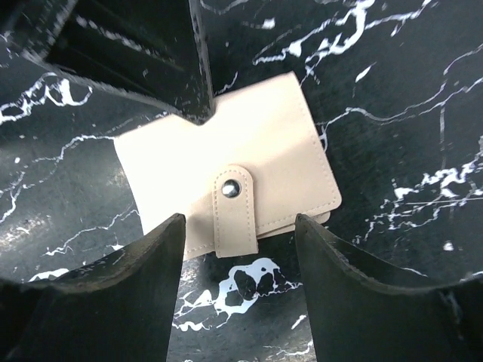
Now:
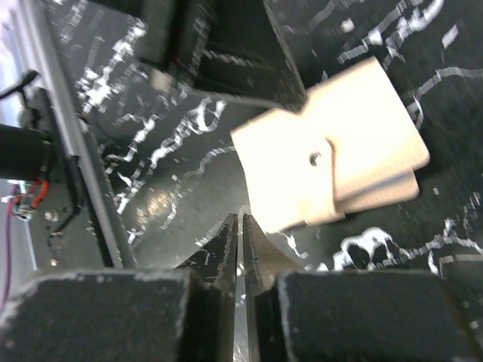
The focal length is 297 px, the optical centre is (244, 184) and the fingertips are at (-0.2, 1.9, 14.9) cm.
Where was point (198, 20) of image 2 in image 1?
out of view
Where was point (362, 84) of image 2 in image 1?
[276, 101]
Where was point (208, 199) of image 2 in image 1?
[68, 197]
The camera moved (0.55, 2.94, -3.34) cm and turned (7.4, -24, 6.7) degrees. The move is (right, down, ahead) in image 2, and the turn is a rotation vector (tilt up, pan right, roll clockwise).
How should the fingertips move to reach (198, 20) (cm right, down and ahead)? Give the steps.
Match in image 1: out of view, so can't triangulate
Depth by eye ≈ 13.4 cm
Right of the camera = (x - centre x) * depth / focal length = (198 - 244) * 13.4 / 297 = -2.1 cm
Down from the camera = (y - centre y) * depth / focal length = (20 - 184) * 13.4 / 297 = -7.4 cm
Offset = (right, down, depth) - fingertips = (-2.1, -7.4, 13.4) - (-0.2, 1.9, 14.9) = (-1.9, -9.3, -1.5) cm
Between the fingers? no
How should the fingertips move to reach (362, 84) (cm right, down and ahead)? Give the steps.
Match in image 1: (276, 101)
Lens distortion: small
Without the rotation = (276, 101) rotated by (-7.4, 24, -6.7) degrees = (403, 122)
Shift in x = 403 - 362 = 41 px
Pixels from centre = 403 - 244 = 159 px
Depth = (focal length * move right - pixels from centre * move ahead) / shift = (297 * 0.55 - 159 * (-3.34)) / 41 = (163.35 - (-531.06)) / 41 = 694.41 / 41 = 16.9 cm
Right of the camera = (x - centre x) * depth / focal length = (362 - 244) * 16.9 / 297 = 6.7 cm
Down from the camera = (y - centre y) * depth / focal length = (84 - 184) * 16.9 / 297 = -5.7 cm
Offset = (right, down, depth) - fingertips = (6.7, -5.7, 16.9) - (-0.2, 1.9, 14.9) = (6.9, -7.6, 2.0) cm
Between the fingers? no
